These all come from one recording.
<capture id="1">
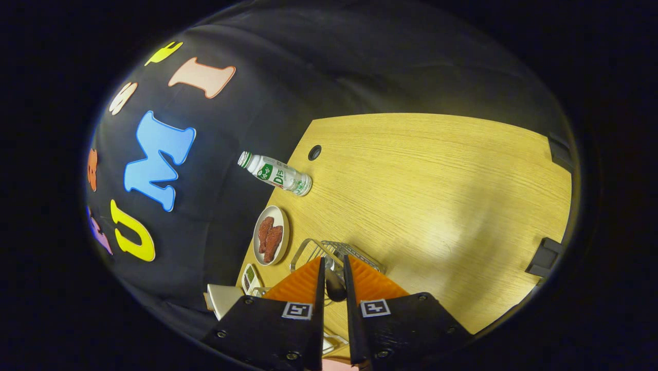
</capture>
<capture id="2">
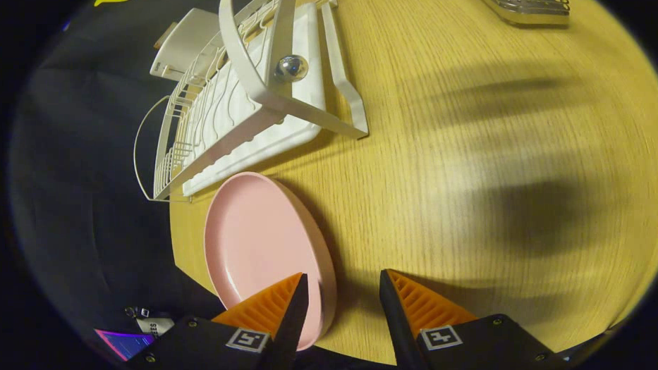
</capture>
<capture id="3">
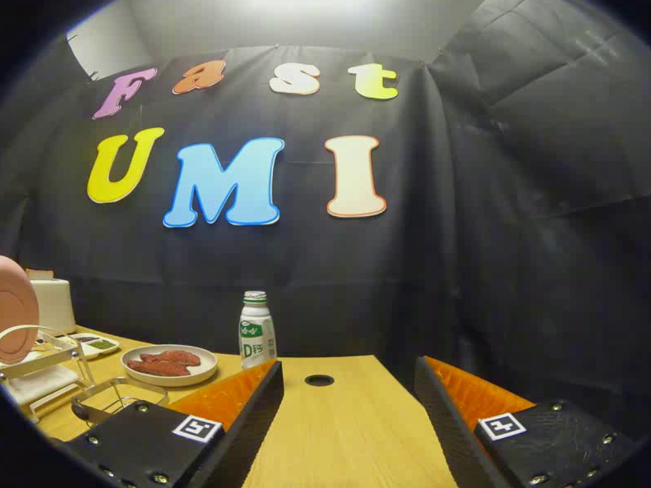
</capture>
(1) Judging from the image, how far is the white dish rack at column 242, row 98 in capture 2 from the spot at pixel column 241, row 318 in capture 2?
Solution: They're about 0.29 meters apart.
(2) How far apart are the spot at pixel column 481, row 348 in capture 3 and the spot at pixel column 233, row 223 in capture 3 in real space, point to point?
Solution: ~0.74 meters
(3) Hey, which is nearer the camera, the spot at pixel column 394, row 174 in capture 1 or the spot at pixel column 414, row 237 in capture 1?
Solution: The spot at pixel column 414, row 237 in capture 1 is in front.
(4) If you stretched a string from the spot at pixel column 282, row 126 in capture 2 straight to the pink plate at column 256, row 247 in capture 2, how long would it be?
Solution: Estimated: 0.14 meters.
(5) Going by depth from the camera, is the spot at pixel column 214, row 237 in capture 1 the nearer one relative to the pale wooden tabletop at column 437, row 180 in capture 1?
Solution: No.
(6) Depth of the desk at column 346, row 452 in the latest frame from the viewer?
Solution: I'd estimate 0.21 meters.
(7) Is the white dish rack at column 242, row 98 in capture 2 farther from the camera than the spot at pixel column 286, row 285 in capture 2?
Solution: Yes.
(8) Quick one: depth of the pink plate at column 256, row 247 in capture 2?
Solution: 0.23 meters.
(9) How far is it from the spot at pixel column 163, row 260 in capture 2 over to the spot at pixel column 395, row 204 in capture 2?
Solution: Best guess: 1.02 meters.
